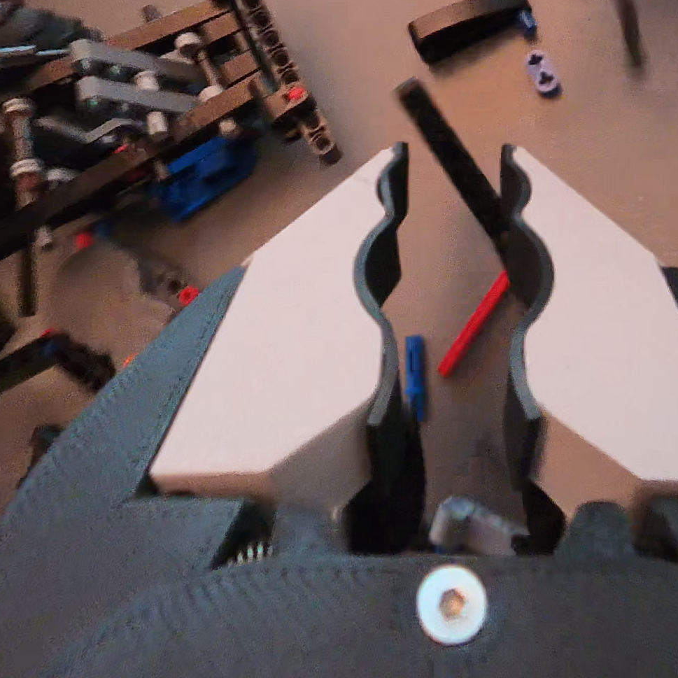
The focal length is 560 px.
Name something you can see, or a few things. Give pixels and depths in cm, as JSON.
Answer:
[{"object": "half-built black-and-grey toy chassis", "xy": [192, 94], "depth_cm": 19.1}, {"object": "thin black plastic rod", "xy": [443, 145], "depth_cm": 16.6}]

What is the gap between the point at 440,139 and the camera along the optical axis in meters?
0.166

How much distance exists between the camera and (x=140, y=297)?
0.625 ft

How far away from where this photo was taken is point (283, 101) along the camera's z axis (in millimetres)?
156

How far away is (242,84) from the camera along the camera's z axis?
169mm

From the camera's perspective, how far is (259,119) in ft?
0.642

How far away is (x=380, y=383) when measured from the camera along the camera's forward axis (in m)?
0.078

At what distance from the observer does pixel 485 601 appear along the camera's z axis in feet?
0.179

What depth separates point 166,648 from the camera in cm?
5.7
